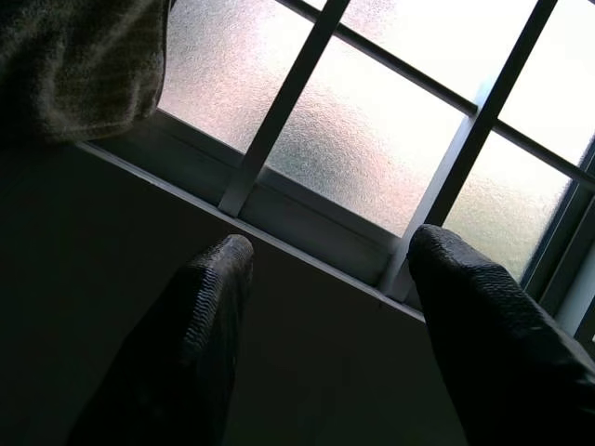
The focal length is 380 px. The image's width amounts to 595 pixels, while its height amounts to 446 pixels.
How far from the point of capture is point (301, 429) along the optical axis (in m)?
0.290

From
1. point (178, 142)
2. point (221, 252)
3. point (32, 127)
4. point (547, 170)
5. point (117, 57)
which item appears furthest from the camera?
point (547, 170)

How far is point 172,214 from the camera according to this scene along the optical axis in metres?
0.276

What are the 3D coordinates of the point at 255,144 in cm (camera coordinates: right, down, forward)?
(-3.8, -6.5, 33.6)

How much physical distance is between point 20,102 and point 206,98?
0.538 ft

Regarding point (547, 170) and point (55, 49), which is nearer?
point (55, 49)

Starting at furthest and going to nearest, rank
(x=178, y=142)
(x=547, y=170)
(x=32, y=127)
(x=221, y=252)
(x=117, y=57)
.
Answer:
(x=547, y=170), (x=178, y=142), (x=117, y=57), (x=32, y=127), (x=221, y=252)

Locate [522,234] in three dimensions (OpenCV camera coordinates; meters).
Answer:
(0.257, 0.021, 0.428)

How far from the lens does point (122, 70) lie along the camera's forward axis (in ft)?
0.982

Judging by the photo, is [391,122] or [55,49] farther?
[391,122]

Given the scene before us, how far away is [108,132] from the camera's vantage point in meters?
0.297

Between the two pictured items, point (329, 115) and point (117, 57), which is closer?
point (117, 57)

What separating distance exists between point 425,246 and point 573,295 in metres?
0.409

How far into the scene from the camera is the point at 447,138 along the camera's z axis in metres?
0.398

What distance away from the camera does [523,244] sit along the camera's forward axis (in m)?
0.429

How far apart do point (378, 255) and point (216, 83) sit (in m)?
0.239

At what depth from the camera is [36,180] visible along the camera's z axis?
26.3 cm

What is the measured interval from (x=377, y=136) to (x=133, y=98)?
0.778ft

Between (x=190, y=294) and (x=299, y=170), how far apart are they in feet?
1.068

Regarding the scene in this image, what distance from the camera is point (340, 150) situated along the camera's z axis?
392mm

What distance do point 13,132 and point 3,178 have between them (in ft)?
0.137

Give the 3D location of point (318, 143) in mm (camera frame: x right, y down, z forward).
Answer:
(21, -76, 390)

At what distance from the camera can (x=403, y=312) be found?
11.74 inches
